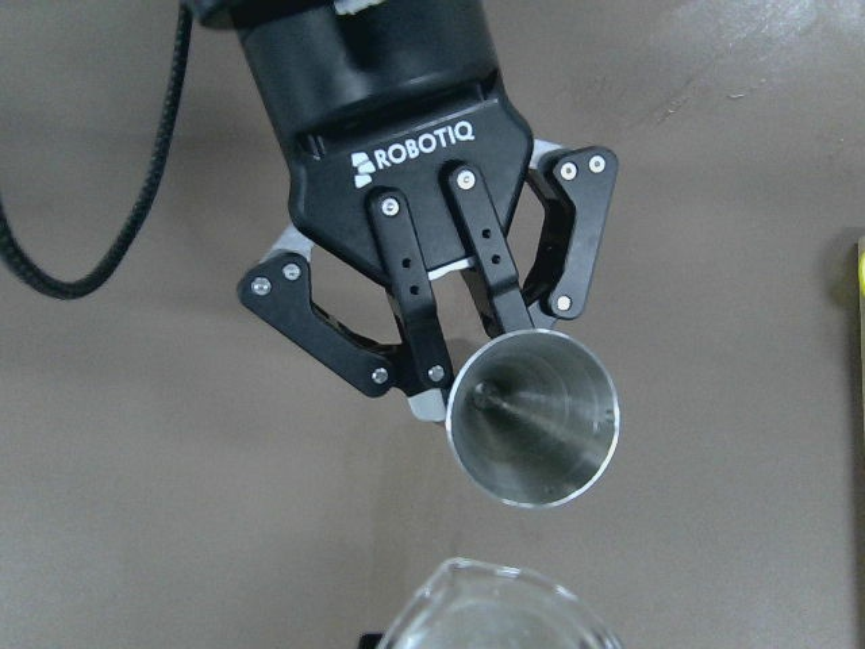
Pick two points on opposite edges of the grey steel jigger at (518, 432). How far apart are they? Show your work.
Real size ≈ 4.4 cm
Opposite edges: (473, 478), (594, 357)
Size in the image = √((594 - 473)² + (478 - 357)²) = 171 px
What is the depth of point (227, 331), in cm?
37.1
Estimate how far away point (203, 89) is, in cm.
39.8
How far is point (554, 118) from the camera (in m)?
0.405
